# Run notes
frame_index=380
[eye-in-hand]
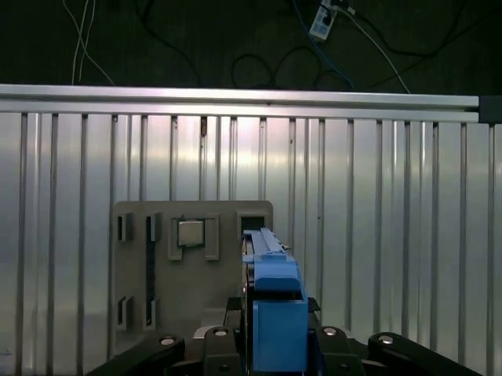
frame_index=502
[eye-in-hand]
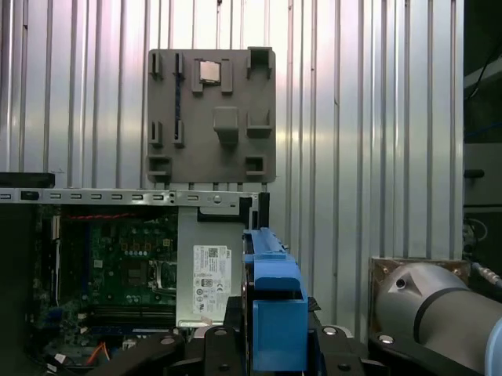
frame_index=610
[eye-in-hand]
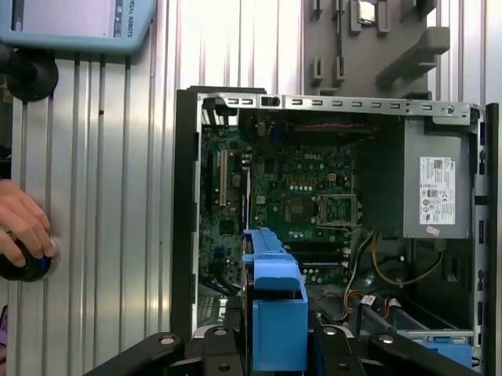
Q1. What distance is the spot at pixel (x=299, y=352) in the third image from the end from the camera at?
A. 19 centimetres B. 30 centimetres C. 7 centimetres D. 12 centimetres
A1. D

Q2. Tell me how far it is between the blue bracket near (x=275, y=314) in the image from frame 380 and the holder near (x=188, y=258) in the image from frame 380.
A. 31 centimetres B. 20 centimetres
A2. A

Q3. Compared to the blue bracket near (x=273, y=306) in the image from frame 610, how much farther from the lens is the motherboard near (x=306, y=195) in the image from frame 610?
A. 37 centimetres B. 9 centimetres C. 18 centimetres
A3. A

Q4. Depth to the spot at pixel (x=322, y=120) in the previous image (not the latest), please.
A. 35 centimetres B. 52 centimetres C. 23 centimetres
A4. B

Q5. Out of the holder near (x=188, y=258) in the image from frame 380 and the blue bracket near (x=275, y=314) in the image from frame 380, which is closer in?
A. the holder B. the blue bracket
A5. B

